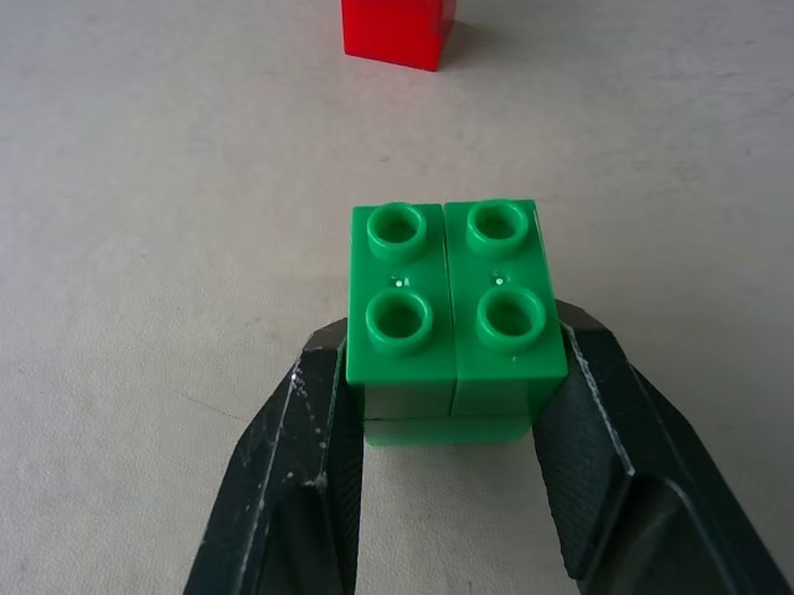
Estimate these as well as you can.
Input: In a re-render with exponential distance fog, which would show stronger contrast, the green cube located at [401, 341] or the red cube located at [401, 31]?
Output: the green cube
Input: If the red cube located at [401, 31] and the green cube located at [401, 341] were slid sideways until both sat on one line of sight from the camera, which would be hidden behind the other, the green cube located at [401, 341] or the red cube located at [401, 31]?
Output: the red cube
